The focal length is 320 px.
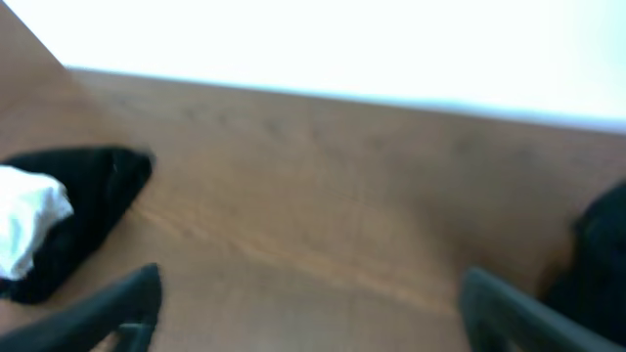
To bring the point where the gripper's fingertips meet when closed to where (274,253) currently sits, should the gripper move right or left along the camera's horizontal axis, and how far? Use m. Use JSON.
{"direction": "left", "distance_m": 0.051}

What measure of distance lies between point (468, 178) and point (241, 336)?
385 mm

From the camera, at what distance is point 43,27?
0.783 m

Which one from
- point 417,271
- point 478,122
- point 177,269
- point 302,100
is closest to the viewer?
point 417,271

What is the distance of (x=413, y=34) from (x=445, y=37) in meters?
0.046

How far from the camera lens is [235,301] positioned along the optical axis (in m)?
0.423

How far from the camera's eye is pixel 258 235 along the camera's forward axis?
0.474 m

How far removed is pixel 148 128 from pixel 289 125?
12.04 inches

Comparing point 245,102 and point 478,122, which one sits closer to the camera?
point 478,122

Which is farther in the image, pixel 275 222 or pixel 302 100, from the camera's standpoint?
pixel 302 100

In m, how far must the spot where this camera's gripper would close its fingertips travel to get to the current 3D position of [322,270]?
0.346

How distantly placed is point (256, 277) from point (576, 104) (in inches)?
21.12

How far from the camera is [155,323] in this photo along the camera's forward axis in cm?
9.3

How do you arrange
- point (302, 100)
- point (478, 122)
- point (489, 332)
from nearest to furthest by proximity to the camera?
1. point (489, 332)
2. point (478, 122)
3. point (302, 100)

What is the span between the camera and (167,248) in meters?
0.487

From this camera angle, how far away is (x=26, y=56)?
2.668 ft

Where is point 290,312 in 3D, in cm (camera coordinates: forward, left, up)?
(40.4, 2.6, -17.6)

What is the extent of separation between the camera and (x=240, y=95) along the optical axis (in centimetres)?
67.0

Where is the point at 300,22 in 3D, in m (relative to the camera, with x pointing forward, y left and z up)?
(0.523, 0.015, 0.251)

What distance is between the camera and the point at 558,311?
33.8 cm

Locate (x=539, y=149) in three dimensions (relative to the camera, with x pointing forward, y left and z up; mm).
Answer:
(478, -348, 39)

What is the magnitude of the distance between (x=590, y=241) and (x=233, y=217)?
46.0 cm

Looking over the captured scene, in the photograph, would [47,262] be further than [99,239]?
No

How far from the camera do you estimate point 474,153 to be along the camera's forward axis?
493 millimetres

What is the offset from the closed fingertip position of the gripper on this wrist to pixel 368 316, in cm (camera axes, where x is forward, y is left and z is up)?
(29.1, -7.1, -13.8)

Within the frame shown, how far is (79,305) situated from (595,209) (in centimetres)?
52.0

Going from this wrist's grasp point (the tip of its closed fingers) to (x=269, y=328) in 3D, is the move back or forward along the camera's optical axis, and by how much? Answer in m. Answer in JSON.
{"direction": "forward", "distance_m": 0.302}
